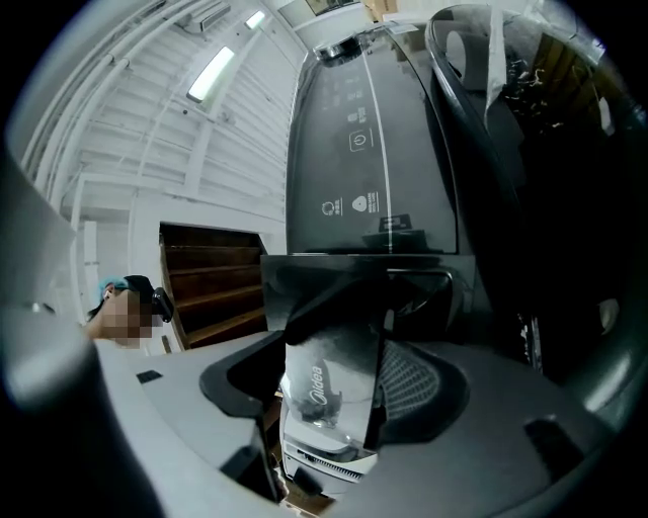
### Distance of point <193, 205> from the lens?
About 113 centimetres.

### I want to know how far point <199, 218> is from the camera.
Looks like 119 centimetres.

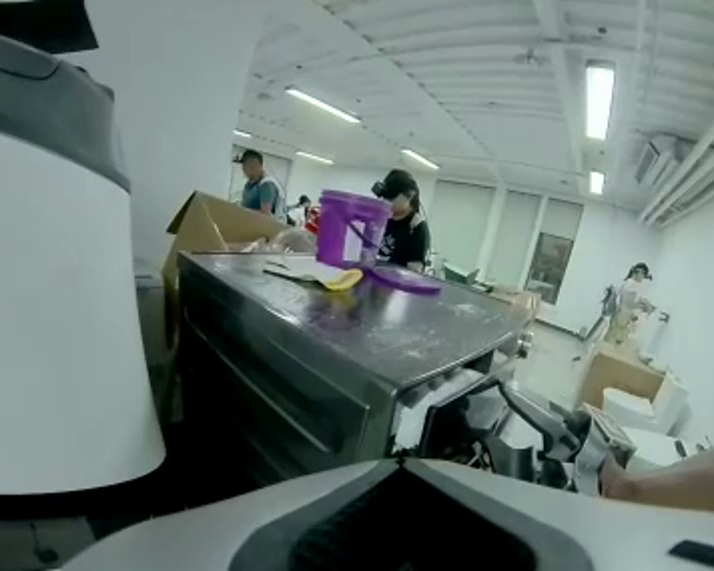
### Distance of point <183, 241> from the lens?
About 108 centimetres.

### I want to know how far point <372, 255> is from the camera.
Looks like 66 centimetres.

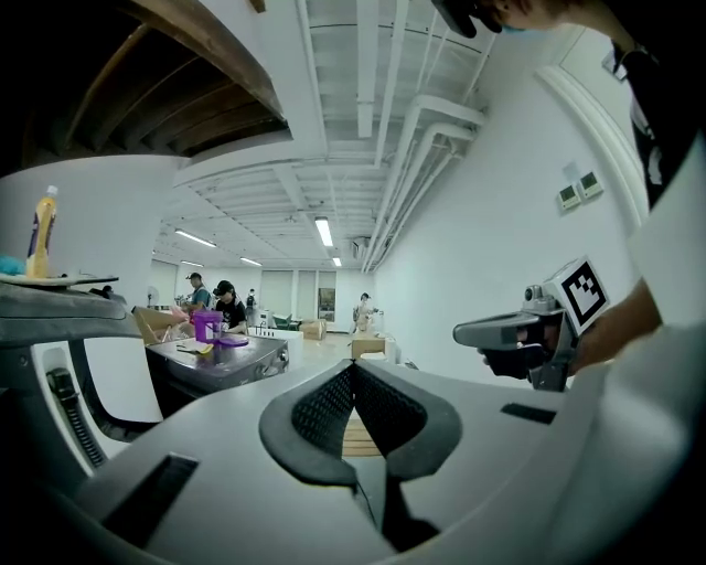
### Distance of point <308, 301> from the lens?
About 509 centimetres.

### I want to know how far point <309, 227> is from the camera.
Looks like 293 centimetres.

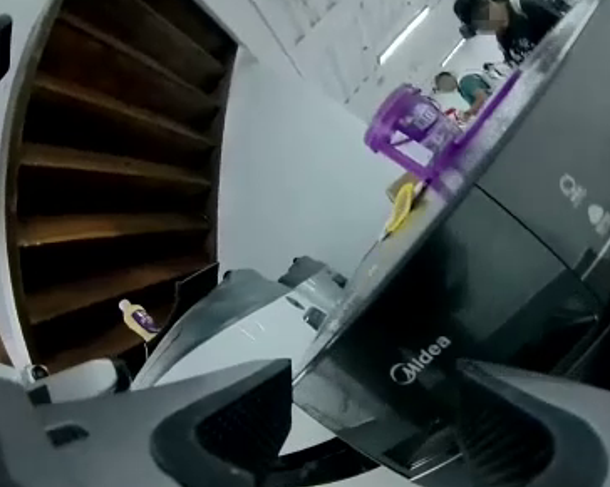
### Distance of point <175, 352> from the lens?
About 42 centimetres.

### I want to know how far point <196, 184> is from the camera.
Looks like 162 centimetres.

